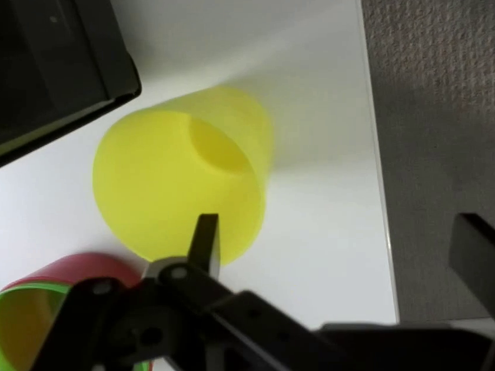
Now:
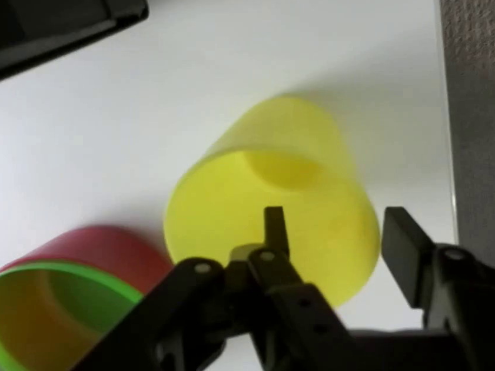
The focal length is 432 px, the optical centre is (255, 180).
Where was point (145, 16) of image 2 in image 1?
[139, 93]
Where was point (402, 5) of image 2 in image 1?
[342, 97]
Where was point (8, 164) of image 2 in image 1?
[21, 198]
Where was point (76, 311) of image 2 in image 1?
hidden
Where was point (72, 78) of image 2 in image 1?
[78, 134]
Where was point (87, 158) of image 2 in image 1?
[86, 198]
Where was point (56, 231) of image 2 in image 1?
[56, 256]
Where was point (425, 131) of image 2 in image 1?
[364, 195]
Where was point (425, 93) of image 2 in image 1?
[363, 166]
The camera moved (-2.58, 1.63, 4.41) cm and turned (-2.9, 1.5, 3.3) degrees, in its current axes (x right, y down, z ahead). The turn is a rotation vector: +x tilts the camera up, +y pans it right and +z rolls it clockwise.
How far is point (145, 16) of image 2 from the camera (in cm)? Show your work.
In image 1: (139, 93)
Lens distortion: small
Corrected for the turn = (139, 93) rotated by (2.9, -1.5, -3.3) degrees = (120, 77)
Shift in y = 77 - 16 = 61 px
Pixels from centre = 77 - 180 = -103 px
Depth = (focal length · move down - pixels from centre · move ahead) / shift = (432 · 1.63 - (-103) · 4.41) / 61 = (704.16 - (-454.23)) / 61 = 1158.39 / 61 = 19.0 cm
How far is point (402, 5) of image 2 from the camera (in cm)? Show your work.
In image 1: (342, 97)
Lens distortion: small
Corrected for the turn = (342, 97) rotated by (2.9, -1.5, -3.3) degrees = (326, 70)
Shift in x = 326 - 402 = -76 px
Pixels from centre = 326 - 255 = 71 px
Depth = (focal length · move right - pixels from centre · move ahead) / shift = (432 · (-2.58) - 71 · 4.41) / (-76) = (-1114.56 - 313.11) / (-76) = -1427.67 / (-76) = 18.8 cm
